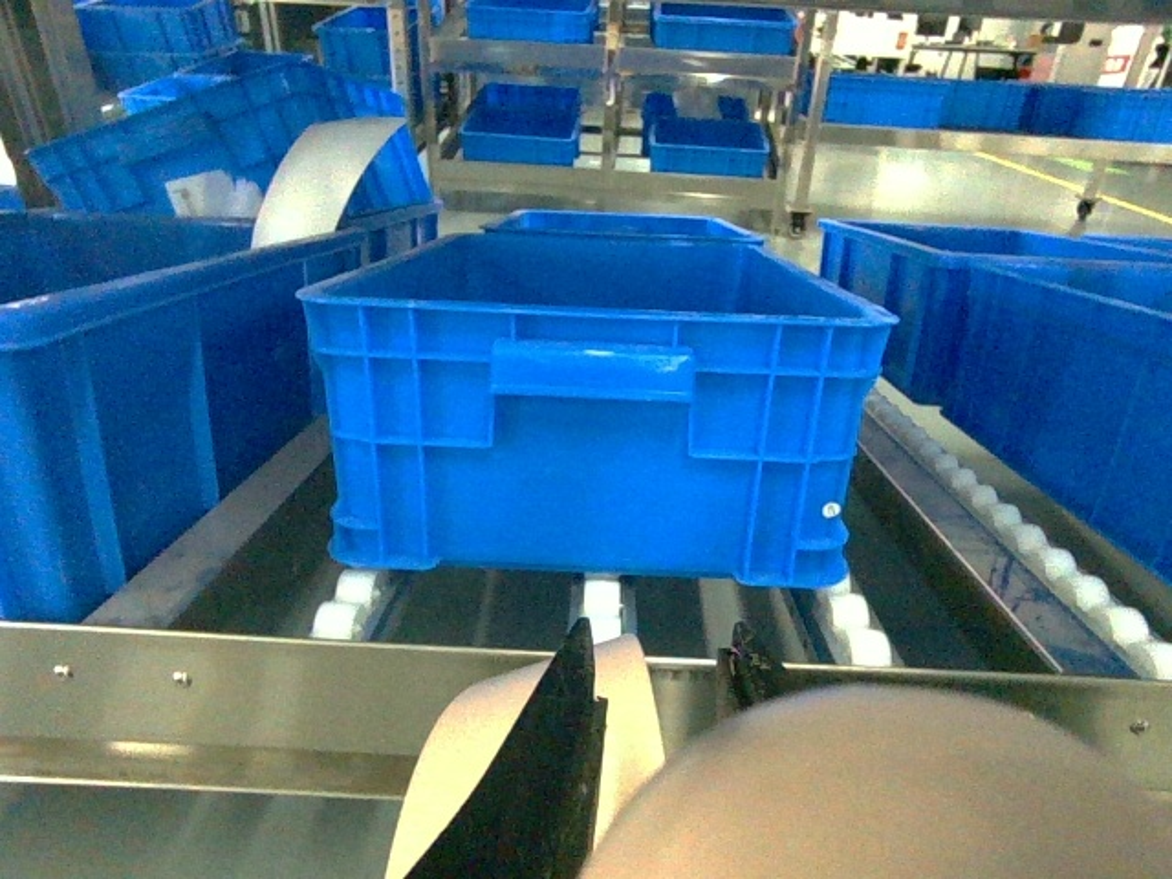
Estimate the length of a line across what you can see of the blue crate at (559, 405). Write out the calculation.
Physical size ≈ 29.1 cm
Endpoints: (326, 395), (860, 419)
Apparent size = √((860 − 326)² + (419 − 395)²) = 535 px
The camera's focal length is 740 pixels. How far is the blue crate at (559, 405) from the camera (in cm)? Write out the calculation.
Depth = focal length × physical size / apparent size = 740 × 29.1 / 535 = 40.3 cm
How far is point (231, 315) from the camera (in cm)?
47.8
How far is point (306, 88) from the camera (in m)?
0.750
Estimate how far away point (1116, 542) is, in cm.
52.1
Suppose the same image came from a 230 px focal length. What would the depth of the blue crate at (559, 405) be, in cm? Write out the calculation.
Depth = focal length × physical size / apparent size = 230 × 29.1 / 535 = 12.5 cm
